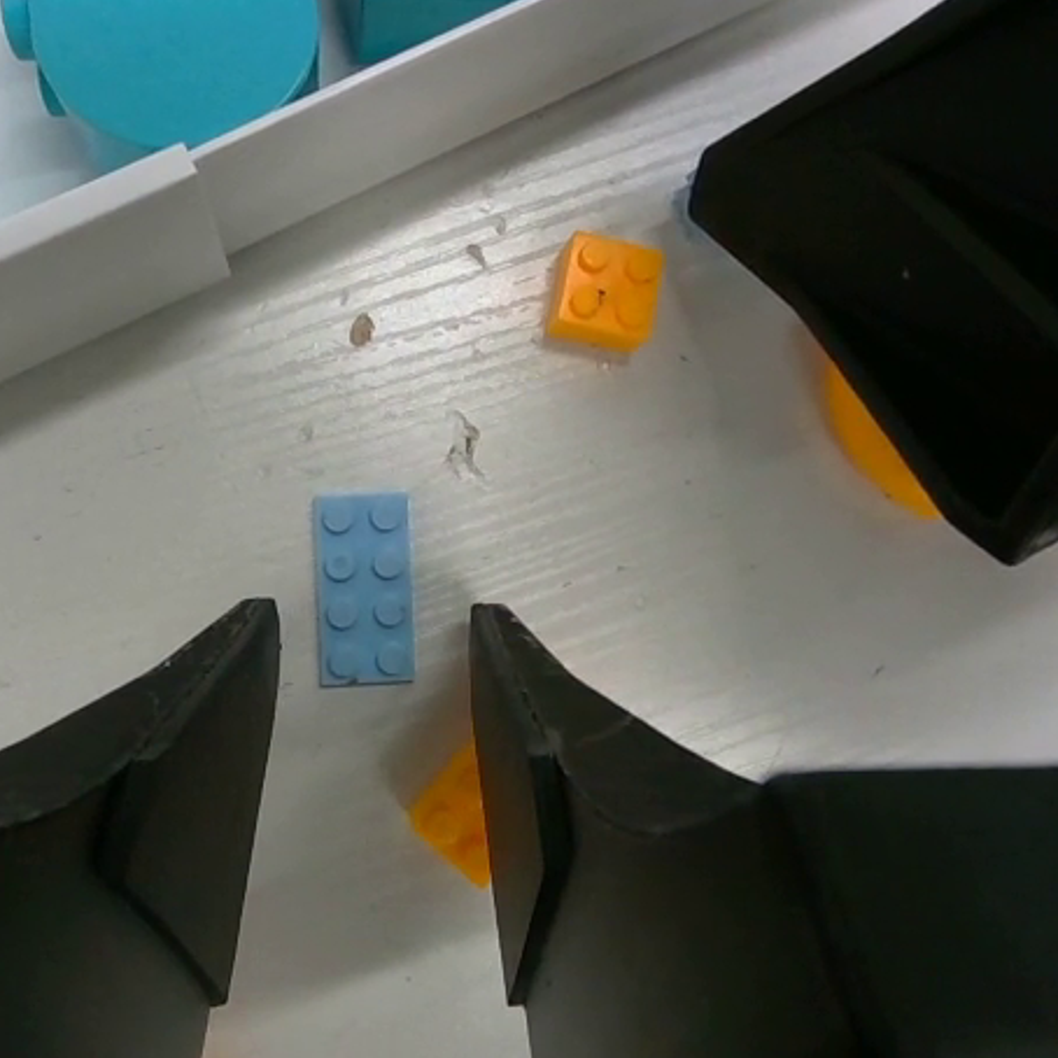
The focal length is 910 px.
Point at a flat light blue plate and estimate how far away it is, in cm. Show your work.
Pixel: (364, 588)
Opposite edges: (359, 493), (367, 686)
Apparent size = √((367 − 359)² + (686 − 493)²) = 193 px
Physical size ≈ 3.3 cm
Distance = focal length × physical size ÷ apparent size = 910 × 3.3 ÷ 193 = 15.6 cm
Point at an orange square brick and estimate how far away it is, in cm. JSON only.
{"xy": [607, 294], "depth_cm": 15.2}
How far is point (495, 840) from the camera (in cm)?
11.5
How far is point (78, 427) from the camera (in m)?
0.153
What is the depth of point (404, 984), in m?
0.153
